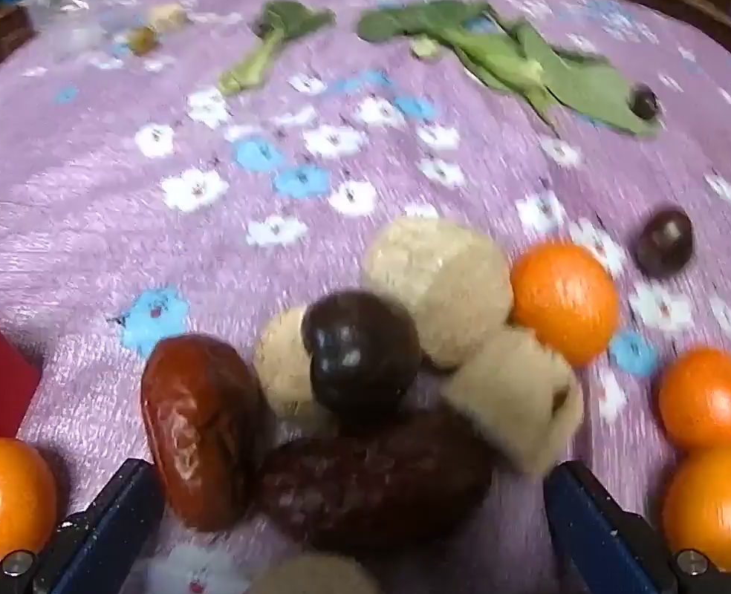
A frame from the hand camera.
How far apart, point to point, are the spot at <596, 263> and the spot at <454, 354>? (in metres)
0.047

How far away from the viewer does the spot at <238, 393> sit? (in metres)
0.102

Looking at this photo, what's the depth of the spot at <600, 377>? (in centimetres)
12.8

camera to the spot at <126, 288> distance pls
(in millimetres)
143

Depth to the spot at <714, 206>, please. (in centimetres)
19.0

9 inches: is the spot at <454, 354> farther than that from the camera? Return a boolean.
False

